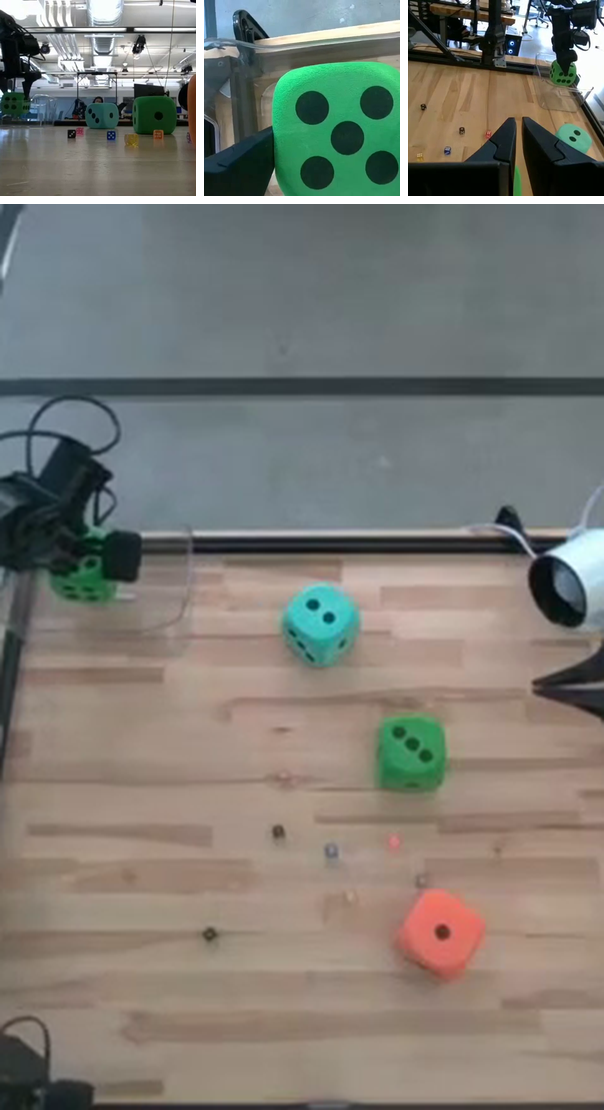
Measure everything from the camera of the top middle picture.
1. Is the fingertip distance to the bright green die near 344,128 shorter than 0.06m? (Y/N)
Y.
